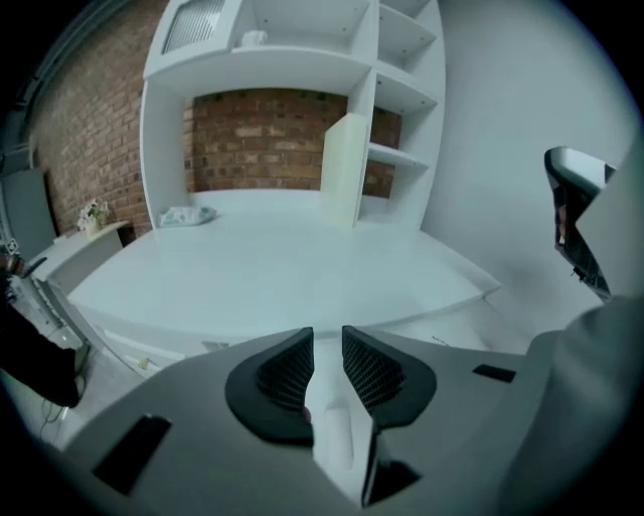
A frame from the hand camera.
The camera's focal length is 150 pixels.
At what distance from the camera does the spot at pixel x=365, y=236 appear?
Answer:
41.1 cm
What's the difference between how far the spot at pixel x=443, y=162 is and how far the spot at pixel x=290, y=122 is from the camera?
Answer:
13.8 cm
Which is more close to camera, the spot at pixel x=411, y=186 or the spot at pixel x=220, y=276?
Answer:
the spot at pixel x=220, y=276
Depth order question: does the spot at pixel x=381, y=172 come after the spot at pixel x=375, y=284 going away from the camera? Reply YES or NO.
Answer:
YES
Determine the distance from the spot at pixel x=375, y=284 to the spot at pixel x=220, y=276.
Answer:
25.2 cm
